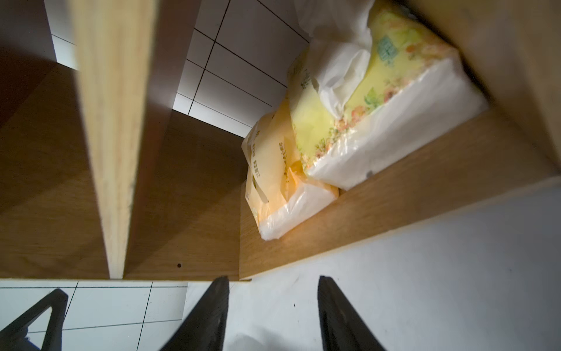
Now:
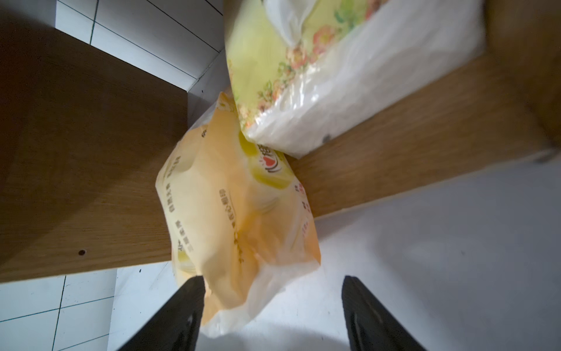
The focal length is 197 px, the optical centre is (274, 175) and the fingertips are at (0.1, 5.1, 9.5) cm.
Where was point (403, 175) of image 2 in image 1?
[438, 201]
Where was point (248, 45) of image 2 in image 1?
[308, 116]
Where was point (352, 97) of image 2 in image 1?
[384, 145]
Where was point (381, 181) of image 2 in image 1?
[419, 207]
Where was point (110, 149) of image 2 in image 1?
[199, 188]
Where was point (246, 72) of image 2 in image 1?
[306, 132]
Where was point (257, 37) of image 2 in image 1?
[314, 112]
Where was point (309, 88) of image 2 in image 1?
[351, 142]
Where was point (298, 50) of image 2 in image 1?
[342, 120]
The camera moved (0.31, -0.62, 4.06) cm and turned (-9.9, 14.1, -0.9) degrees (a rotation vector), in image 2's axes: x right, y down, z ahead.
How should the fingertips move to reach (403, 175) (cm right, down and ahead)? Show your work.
Match in image 1: (438, 201)
Lens distortion: small
With the camera's turn undone = (438, 201) rotated by (9.9, -14.1, 0.9) degrees = (368, 167)
Parallax in x = 368 - 403 = -35 px
Pixels from centre = 368 - 274 = 94 px
Depth = (focal length × move right - pixels from centre × move ahead) / parallax = (197 × 0.31 - 94 × 4.06) / (-35) = (61.07 - 381.64) / (-35) = -320.57 / (-35) = 9.2 cm
Right of the camera = (x - centre x) × depth / focal length = (403 - 274) × 9.2 / 197 = 6.0 cm
Down from the camera = (y - centre y) × depth / focal length = (175 - 175) × 9.2 / 197 = 0.0 cm
From the fingertips = (right, down, depth) - fingertips = (6.0, 0.0, 9.2) - (0.1, 5.1, 9.5) = (5.9, -5.1, -0.3) cm
Would the fingertips close on that exact spot? no
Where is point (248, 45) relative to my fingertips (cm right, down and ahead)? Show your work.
Match in image 1: (308, 116)
Lens distortion: small, but non-square pixels can throw off triangulation
Depth by eye ≈ 9.2 cm
Right of the camera ≈ -1.2 cm
Down from the camera ≈ -5.7 cm
From the fingertips = (right, down, depth) - fingertips = (-1.2, -5.7, 9.2) - (0.1, 5.1, 9.5) = (-1.3, -10.8, -0.3) cm
Would the fingertips close on that exact spot? no
